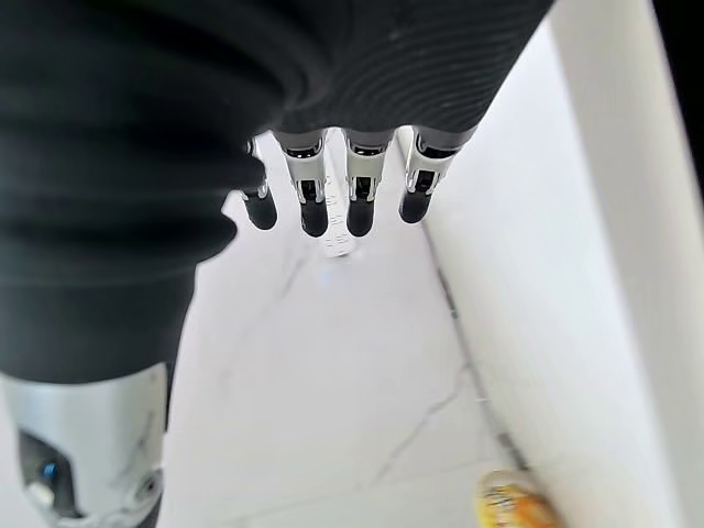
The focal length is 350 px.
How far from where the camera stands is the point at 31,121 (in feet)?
0.134

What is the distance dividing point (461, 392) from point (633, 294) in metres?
0.665

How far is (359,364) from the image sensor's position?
0.806 m

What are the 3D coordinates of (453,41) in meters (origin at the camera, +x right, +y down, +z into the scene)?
(0.021, -0.043, 0.062)

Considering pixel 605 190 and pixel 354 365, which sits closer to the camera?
pixel 605 190

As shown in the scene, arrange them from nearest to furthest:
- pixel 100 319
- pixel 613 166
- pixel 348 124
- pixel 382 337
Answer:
pixel 100 319 → pixel 348 124 → pixel 613 166 → pixel 382 337

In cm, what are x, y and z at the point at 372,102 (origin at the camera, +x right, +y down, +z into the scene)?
(0.9, -4.0, 7.7)

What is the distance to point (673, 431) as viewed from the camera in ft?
0.611

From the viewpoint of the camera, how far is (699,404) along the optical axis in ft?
0.586

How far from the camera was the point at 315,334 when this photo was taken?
0.807m

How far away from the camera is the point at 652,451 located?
7.48 inches

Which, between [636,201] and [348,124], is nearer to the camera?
[348,124]

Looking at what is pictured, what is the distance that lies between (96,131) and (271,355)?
2.692 feet

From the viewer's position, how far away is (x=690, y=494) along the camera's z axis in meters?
0.192

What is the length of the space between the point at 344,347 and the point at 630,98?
0.694 meters

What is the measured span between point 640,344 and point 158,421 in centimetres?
22.1

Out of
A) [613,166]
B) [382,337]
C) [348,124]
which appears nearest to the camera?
[348,124]

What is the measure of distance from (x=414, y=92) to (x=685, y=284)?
186mm

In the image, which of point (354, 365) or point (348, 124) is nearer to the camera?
point (348, 124)

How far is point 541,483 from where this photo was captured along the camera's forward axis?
48.1 centimetres

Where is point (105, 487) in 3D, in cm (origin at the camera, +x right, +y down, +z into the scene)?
(-3.9, 3.5, 6.0)

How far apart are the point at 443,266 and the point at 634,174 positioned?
53.2 centimetres

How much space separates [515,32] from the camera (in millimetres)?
62
